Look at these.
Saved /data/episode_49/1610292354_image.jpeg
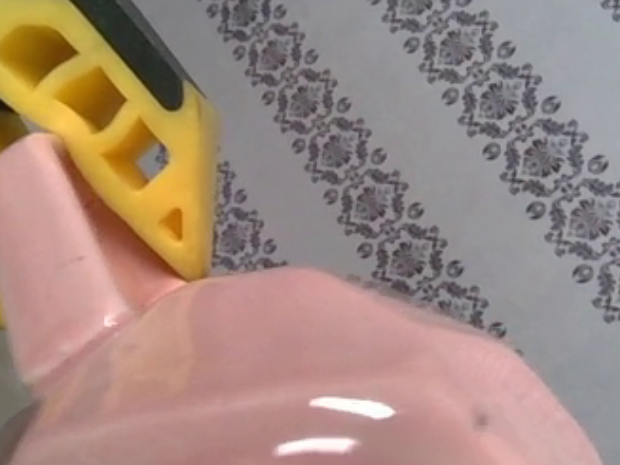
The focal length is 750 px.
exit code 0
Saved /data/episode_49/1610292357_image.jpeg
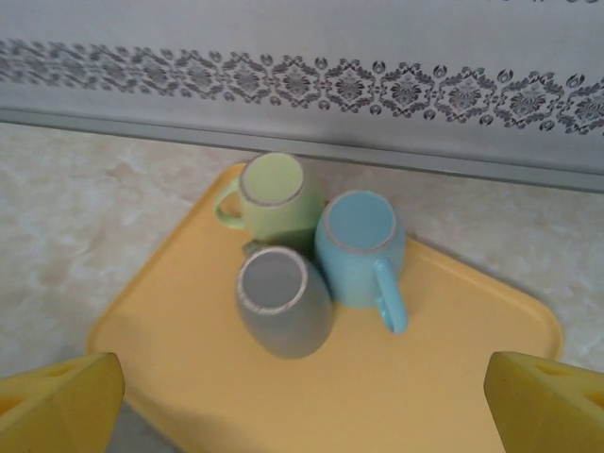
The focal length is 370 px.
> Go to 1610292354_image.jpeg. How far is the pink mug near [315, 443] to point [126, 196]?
3.1 inches.
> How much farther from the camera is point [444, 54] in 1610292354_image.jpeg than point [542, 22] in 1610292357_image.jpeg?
13.1 inches.
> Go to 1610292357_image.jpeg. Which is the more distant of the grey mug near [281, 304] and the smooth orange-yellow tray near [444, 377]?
The smooth orange-yellow tray.
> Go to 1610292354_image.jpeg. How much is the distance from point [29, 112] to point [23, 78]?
0.2 inches.
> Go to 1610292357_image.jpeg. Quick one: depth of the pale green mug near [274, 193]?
12.0 inches.
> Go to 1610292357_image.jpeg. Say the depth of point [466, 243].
14.8 inches.
